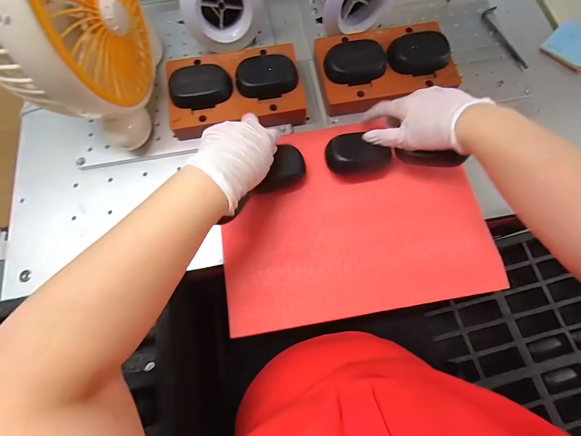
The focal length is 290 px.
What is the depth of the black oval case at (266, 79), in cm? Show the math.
Opposite edges: (235, 77), (298, 77)
True size ≈ 8.9 cm
Size in pixels = 298 − 235 = 63 px
Distance = focal length × true size ÷ size in pixels = 290 × 8.9 ÷ 63 = 41.0 cm
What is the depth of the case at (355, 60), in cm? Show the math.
Opposite edges: (323, 62), (387, 62)
True size ≈ 9.2 cm
Size in pixels = 387 − 323 = 64 px
Distance = focal length × true size ÷ size in pixels = 290 × 9.2 ÷ 64 = 41.7 cm
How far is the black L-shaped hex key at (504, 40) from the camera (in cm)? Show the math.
Opposite edges: (490, 7), (523, 68)
True size ≈ 11.3 cm
Size in pixels = √((523 − 490)² + (68 − 7)²) = 69 px
Distance = focal length × true size ÷ size in pixels = 290 × 11.3 ÷ 69 = 47.5 cm
